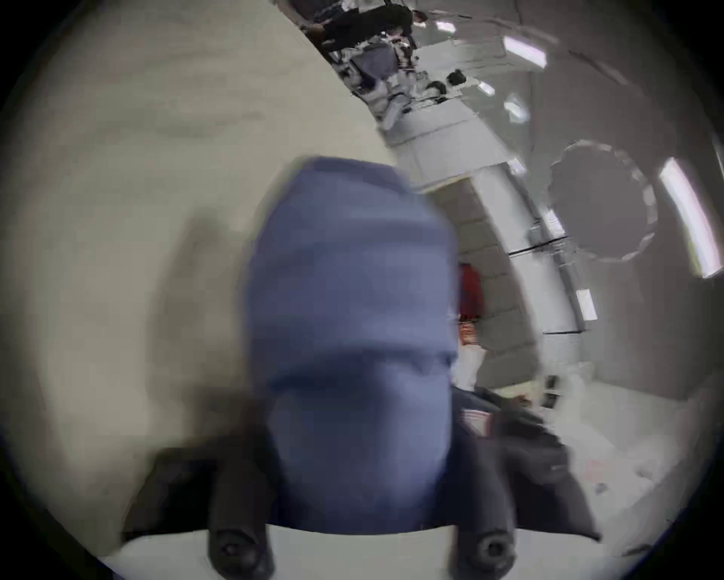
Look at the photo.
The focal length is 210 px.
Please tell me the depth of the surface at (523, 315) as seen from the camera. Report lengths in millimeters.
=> 744 millimeters
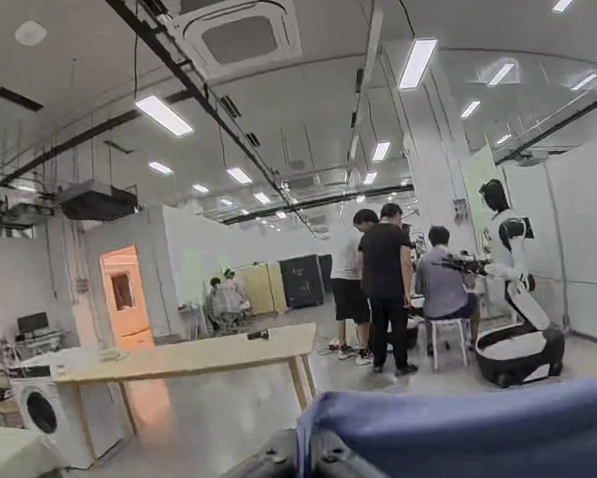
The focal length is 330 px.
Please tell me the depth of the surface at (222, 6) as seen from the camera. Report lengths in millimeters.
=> 2188 millimeters
